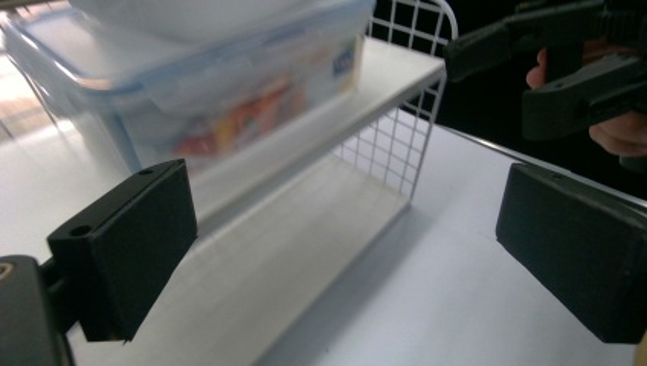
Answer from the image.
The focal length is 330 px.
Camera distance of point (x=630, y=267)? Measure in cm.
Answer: Around 6.3 centimetres.
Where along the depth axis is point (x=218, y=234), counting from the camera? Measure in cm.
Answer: Around 39.2 centimetres.
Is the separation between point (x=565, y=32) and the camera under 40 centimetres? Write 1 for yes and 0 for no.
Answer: 1
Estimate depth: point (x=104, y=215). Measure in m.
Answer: Around 0.061 metres.
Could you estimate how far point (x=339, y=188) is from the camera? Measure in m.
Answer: Around 0.452 metres.
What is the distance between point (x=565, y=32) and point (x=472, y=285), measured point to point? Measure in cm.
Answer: Around 26.7 centimetres.
